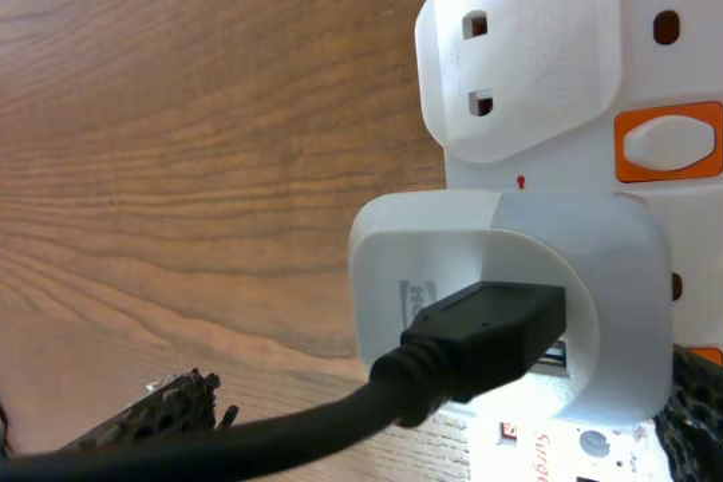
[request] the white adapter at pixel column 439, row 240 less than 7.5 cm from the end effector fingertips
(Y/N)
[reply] Y.
